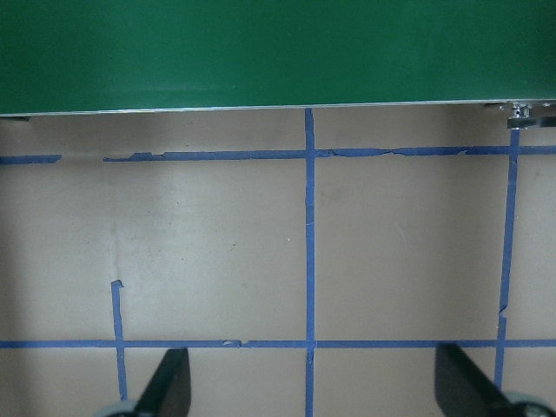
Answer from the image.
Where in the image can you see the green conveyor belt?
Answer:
(279, 51)
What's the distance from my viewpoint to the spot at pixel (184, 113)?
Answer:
47.9 centimeters
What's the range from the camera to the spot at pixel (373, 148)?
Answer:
47.8 centimeters
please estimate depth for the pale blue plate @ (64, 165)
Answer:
The camera can't see the pale blue plate from here.
